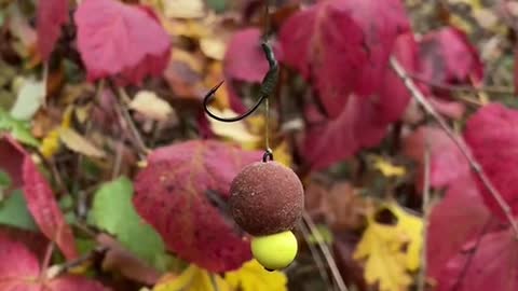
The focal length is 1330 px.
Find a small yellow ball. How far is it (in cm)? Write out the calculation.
Pixel: (274, 249)
Opposite edges: (251, 252), (297, 247)
Size in the image = sqrt((297 - 251)^2 + (252 - 247)^2) = 46 px
Actual size ≈ 1.2 cm
Distance from the camera = focal length * actual size / size in the image = 1330 * 1.2 / 46 = 34.7 cm
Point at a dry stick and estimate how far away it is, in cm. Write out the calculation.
Pixel: (131, 123)
Opposite edges: (118, 87), (145, 157)
Size in the image = sqrt((145 - 118)^2 + (157 - 87)^2) = 75 px
Actual size ≈ 3.0 cm
Distance from the camera = focal length * actual size / size in the image = 1330 * 3.0 / 75 = 53.2 cm
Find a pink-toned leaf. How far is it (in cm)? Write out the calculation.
Pixel: (359, 115)
Opposite edges: (310, 165), (416, 61)
Size in the image = sqrt((416 - 310)^2 + (165 - 61)^2) = 148 px
Actual size ≈ 6.7 cm
Distance from the camera = focal length * actual size / size in the image = 1330 * 6.7 / 148 = 60.2 cm
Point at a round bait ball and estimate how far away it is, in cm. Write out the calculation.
Pixel: (267, 198)
Opposite edges: (231, 210), (302, 186)
Size in the image = sqrt((302 - 231)^2 + (210 - 186)^2) = 75 px
Actual size ≈ 2.0 cm
Distance from the camera = focal length * actual size / size in the image = 1330 * 2.0 / 75 = 35.5 cm
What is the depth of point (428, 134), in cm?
65.1
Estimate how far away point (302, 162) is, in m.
0.622
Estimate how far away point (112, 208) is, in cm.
50.4
